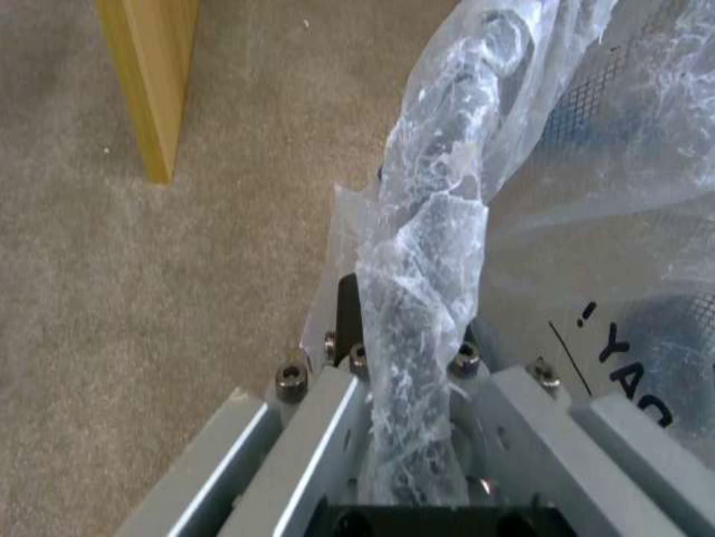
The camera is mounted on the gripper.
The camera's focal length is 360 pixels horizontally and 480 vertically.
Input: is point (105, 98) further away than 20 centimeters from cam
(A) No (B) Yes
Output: B
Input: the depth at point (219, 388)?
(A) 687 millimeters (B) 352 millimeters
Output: B
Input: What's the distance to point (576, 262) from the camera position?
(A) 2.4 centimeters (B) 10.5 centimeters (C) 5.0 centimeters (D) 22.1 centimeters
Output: D
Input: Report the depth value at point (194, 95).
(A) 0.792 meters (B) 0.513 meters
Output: B
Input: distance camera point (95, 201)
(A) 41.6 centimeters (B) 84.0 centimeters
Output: A
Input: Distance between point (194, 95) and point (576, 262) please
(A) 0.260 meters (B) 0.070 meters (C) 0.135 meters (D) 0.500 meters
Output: D
